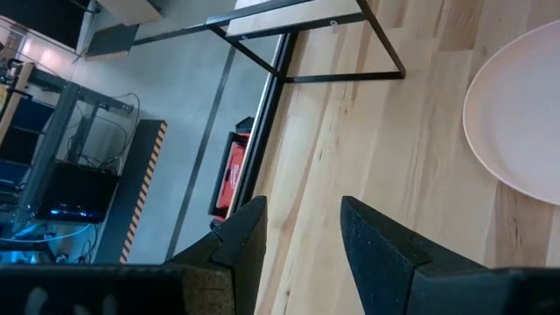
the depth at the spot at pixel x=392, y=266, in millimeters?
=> 68 mm
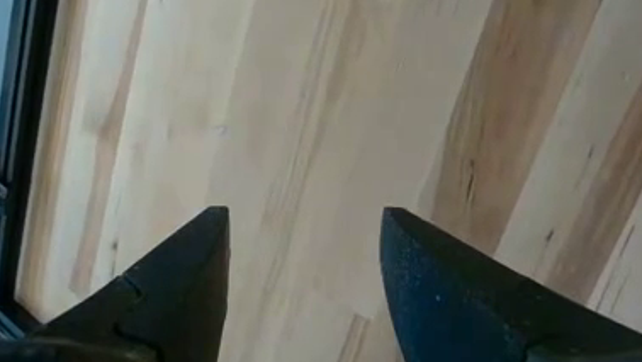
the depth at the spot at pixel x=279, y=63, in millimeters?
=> 328 mm
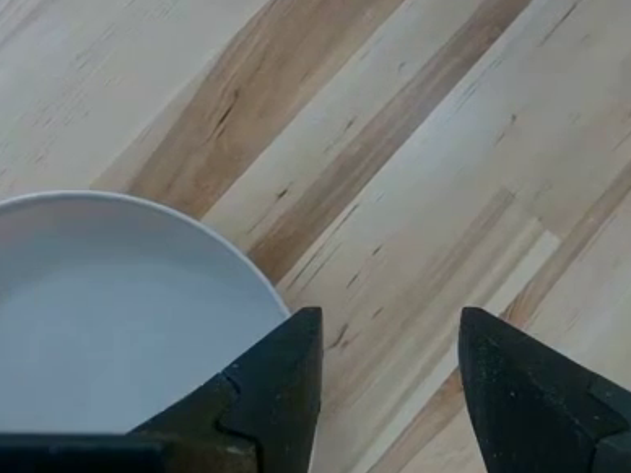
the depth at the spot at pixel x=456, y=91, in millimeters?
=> 244 mm
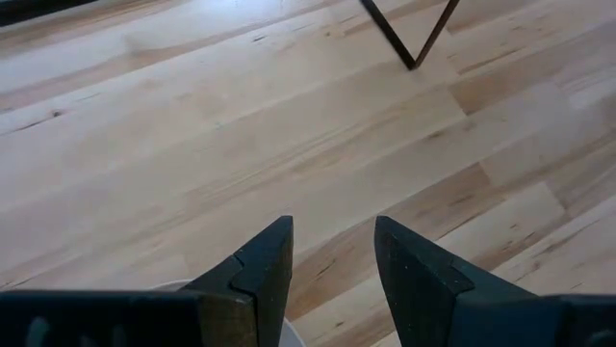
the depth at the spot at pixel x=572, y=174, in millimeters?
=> 307 mm
